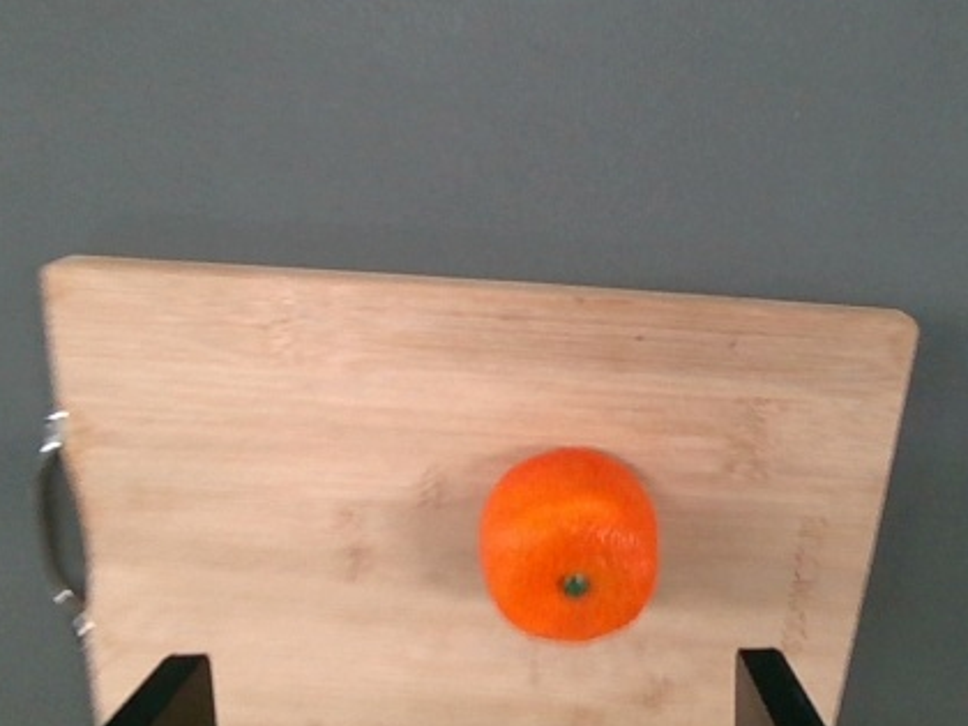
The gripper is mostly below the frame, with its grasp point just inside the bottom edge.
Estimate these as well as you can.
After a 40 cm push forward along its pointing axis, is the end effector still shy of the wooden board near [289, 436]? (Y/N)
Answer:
N
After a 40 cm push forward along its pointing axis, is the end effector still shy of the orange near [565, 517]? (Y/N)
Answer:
N
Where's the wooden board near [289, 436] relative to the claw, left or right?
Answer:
left
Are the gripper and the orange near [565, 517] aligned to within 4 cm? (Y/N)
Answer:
Y
